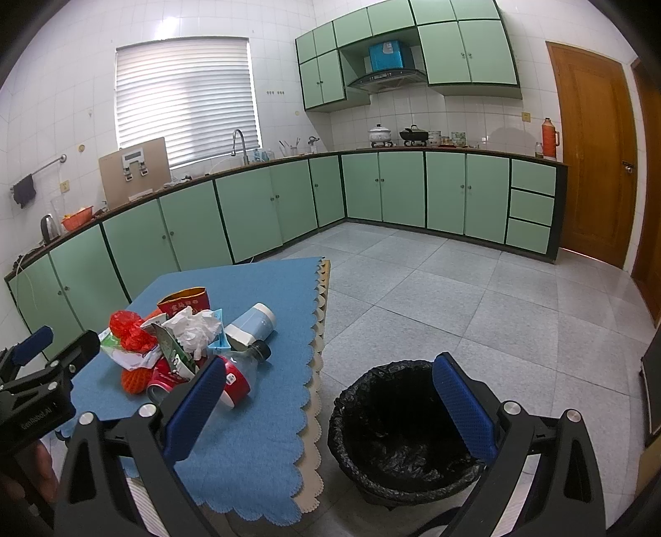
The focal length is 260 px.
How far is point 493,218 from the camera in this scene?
5.598 feet

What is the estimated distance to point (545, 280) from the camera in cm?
128.4

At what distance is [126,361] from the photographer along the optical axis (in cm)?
26.9

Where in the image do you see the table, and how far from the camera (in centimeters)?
(255,448), 22.0 centimeters

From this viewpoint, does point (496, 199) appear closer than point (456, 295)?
No

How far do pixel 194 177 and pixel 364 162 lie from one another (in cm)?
157.7

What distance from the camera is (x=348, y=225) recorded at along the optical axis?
2.71m

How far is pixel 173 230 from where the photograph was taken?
151.4 centimetres

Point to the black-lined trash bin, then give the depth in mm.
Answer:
(407, 427), 566 mm

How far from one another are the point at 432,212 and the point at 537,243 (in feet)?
3.19

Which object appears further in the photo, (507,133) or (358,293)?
(507,133)

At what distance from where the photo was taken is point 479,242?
6.162ft

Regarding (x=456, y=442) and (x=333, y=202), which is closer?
(x=456, y=442)

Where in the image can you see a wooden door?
(596, 153)

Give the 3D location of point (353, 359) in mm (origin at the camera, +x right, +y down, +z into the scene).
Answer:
(95, 375, 1000)

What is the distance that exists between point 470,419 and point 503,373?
1020mm

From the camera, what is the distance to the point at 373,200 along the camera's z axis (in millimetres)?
2486

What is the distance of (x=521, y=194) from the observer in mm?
1464

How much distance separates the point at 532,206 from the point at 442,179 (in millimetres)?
786

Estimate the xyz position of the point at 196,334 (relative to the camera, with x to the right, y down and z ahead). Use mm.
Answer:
(-184, 87, 305)
